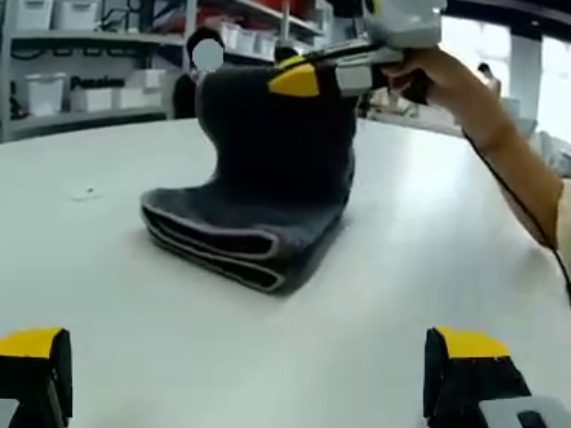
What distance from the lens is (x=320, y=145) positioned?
33.0 cm

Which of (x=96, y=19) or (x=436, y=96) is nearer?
(x=436, y=96)

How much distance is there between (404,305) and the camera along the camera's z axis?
24.2 centimetres

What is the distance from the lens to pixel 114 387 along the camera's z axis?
0.139 m

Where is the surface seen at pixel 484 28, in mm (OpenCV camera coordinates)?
(3888, -3328, 4584)

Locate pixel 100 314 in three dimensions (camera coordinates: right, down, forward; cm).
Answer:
(-12.3, 7.1, 18.9)

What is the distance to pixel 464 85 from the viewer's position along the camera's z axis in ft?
0.924

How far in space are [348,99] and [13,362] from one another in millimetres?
324

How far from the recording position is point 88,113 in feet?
6.030

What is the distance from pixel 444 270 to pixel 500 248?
0.129m

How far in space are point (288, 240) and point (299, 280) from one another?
4.7 centimetres

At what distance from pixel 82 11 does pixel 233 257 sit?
7.143ft

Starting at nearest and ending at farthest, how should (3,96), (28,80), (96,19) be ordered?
(3,96) → (28,80) → (96,19)

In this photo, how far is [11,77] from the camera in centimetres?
161.3

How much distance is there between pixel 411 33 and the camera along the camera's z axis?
0.252 meters

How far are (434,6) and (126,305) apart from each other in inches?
14.24

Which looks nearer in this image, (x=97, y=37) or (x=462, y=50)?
(x=97, y=37)

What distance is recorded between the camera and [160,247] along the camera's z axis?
11.30 inches

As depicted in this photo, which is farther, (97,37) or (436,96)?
(97,37)

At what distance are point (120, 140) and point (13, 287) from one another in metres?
0.652

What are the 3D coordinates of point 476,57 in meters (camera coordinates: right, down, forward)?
(3.717, -2.811, 4.895)

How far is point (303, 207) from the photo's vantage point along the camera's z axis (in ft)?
1.122

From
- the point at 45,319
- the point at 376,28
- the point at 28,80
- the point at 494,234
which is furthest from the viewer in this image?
the point at 28,80
